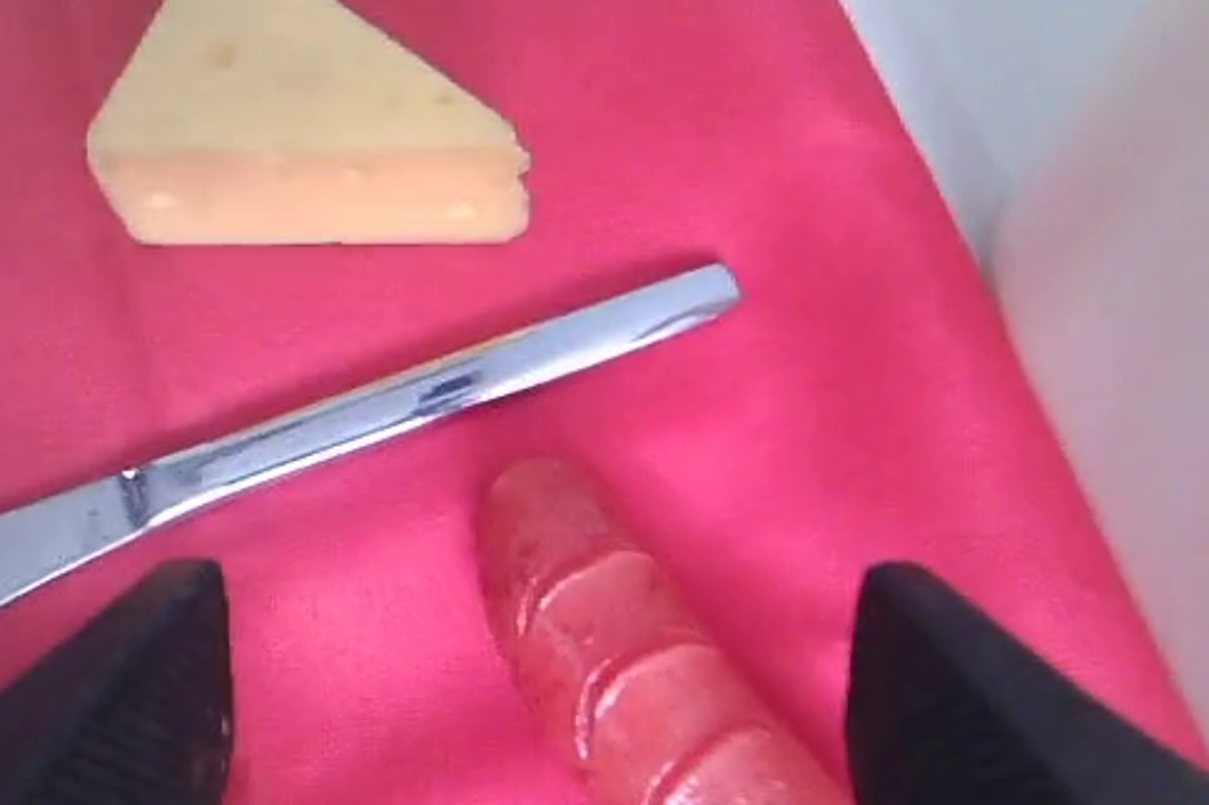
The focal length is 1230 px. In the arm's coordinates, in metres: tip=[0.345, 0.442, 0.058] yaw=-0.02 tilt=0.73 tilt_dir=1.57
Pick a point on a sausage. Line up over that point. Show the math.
Sausage: pixel (654, 719)
Going straight down, the gripper lands at: (538, 700)
Offset right in the picture ≈ 0.017 m
Offset up in the picture ≈ -0.003 m
Picture right, in the arm's axes = (cos(yaw), sin(yaw)) = (cos(-0.02), sin(-0.02)) = (1.000, -0.020)
Picture up, in the arm's axes = (-sin(yaw), cos(yaw)) = (0.020, 1.000)
Move = offset right × picture right + offset up × picture up = 0.017 × (1.000, -0.020) + (-0.003) × (0.020, 1.000) = (0.017, -0.003) m
Target = tip + move = (0.345, 0.442) + (0.017, -0.003) = (0.362, 0.439) m
Distance to move = √(0.017² + (-0.003)²) = 0.017 m
Lined up already (within 0.02 m)? 0.017 < 0.02, so yes
